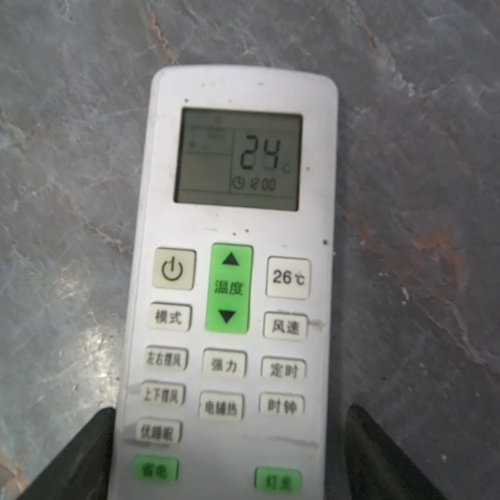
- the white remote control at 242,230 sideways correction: right 0.4 cm
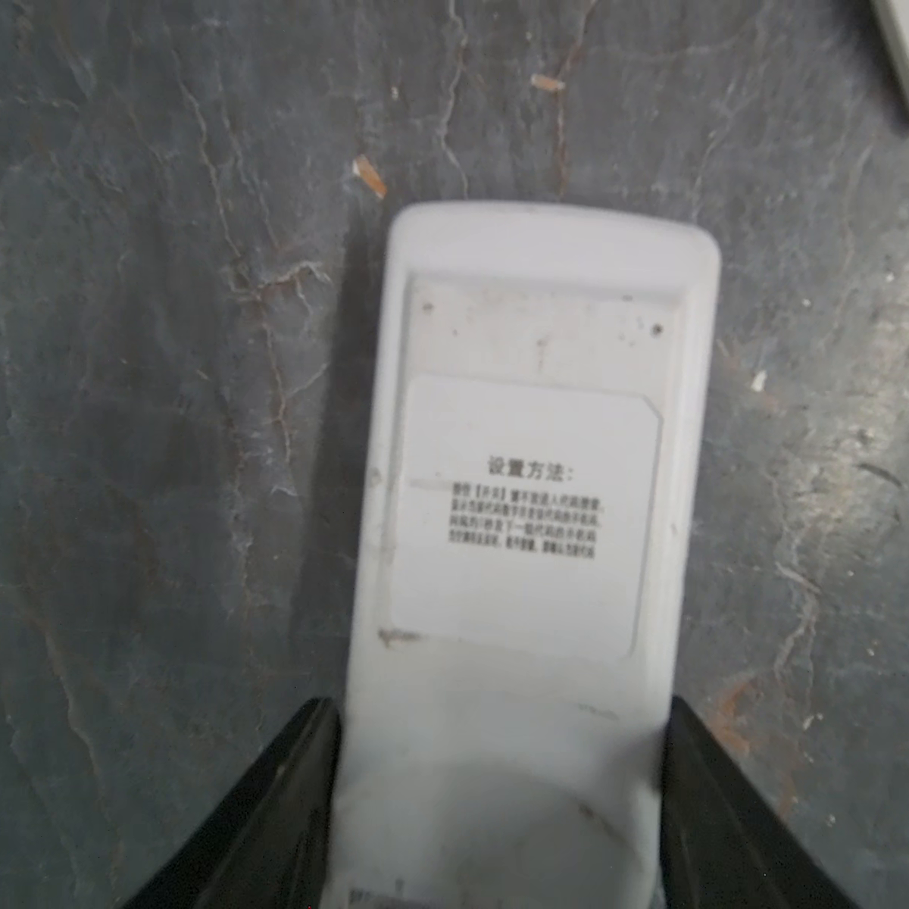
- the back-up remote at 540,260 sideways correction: right 0.9 cm
